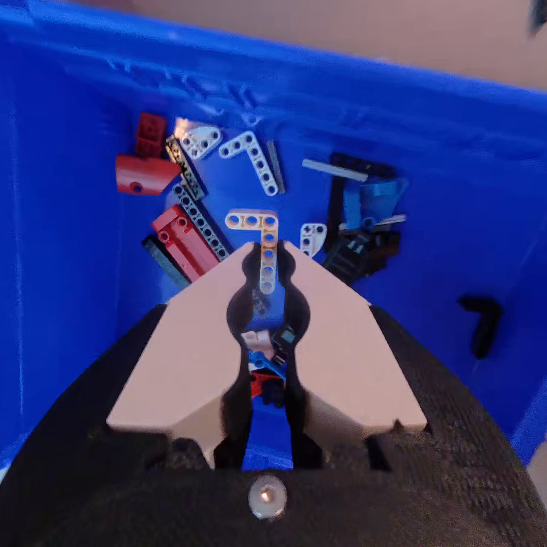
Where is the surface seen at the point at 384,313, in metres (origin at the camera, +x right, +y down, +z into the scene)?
(0.032, 0.012, 0.093)

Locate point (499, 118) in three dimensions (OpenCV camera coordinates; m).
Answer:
(0.073, -0.050, 0.106)

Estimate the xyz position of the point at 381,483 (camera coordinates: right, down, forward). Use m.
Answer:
(0.017, 0.034, 0.052)

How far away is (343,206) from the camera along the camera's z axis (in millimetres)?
200

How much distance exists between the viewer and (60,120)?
15.7cm

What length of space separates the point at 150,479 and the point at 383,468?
40 millimetres

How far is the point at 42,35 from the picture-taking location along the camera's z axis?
11.7cm

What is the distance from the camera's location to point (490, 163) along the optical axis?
0.505 feet

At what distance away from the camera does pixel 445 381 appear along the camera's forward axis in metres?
0.073

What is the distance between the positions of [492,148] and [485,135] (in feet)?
0.047

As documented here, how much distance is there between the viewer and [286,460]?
0.673 ft

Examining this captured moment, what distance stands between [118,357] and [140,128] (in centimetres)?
16.9

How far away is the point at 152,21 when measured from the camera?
99 millimetres

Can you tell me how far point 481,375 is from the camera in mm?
216

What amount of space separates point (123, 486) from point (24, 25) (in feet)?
0.494

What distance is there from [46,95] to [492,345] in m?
0.284

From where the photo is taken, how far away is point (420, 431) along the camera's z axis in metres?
0.064
